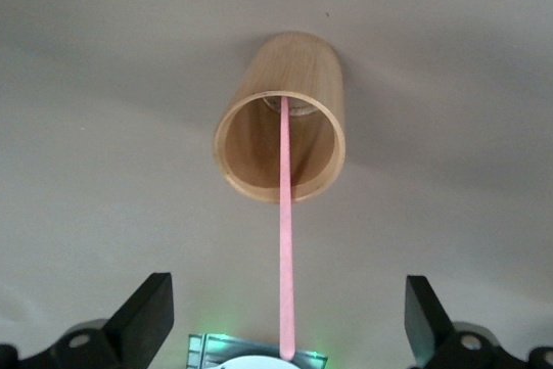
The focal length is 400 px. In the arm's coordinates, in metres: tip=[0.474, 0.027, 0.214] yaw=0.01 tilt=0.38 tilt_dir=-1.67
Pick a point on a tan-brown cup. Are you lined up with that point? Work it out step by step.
Tan-brown cup: pixel (294, 66)
Where the gripper would land: (314, 91)
Offset right in the picture ≈ -0.008 m
Offset up in the picture ≈ 0.050 m
Picture right, in the arm's axes = (cos(yaw), sin(yaw)) = (cos(0.01), sin(0.01)) = (1.000, 0.010)
Picture up, in the arm's axes = (-sin(yaw), cos(yaw)) = (-0.010, 1.000)
Move = offset right · picture right + offset up · picture up = -0.008 · (1.000, 0.010) + 0.050 · (-0.010, 1.000) = (-0.009, 0.050) m
Target = tip + move = (0.474, 0.027) + (-0.009, 0.050) = (0.465, 0.077) m
Length of the move = √((-0.009)² + 0.050²) = 0.051 m
Lined up (within 0.02 m)? 0.051 ≥ 0.02, so no
